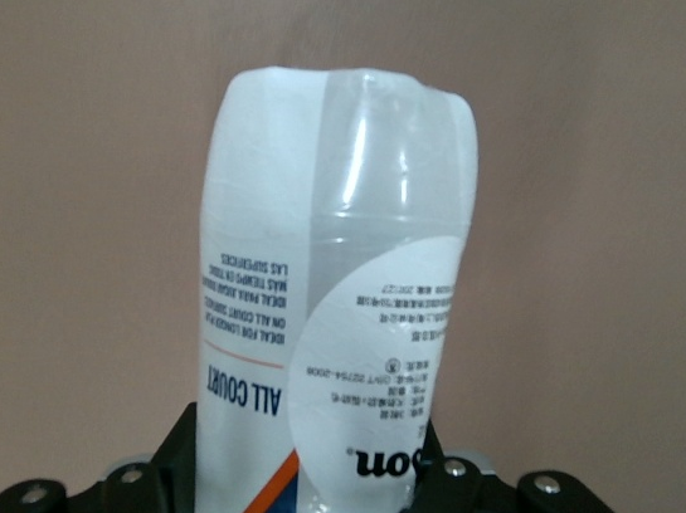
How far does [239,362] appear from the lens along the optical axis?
0.113 meters

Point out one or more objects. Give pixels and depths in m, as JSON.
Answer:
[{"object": "tennis can", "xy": [335, 279], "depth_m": 0.107}]

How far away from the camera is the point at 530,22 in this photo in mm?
186

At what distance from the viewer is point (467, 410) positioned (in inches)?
8.49

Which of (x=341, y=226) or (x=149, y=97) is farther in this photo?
(x=149, y=97)

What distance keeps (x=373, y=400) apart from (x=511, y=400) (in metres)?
0.128

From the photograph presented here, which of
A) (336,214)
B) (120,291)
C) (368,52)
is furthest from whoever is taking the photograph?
(120,291)

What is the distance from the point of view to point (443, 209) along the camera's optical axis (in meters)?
0.111

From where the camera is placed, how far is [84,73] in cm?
19.4

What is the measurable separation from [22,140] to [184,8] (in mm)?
88

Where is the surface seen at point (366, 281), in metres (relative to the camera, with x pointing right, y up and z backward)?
(0.005, -0.005, -0.107)

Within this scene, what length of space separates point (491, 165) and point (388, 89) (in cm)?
10.6

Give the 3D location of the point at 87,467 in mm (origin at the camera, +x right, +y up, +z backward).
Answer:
(-119, -98, -225)

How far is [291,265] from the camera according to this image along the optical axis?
107 millimetres

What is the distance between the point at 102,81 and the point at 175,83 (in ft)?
0.099

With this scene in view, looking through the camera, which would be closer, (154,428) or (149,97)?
(149,97)

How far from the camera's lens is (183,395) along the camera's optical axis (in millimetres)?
217

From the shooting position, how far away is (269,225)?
4.23 inches
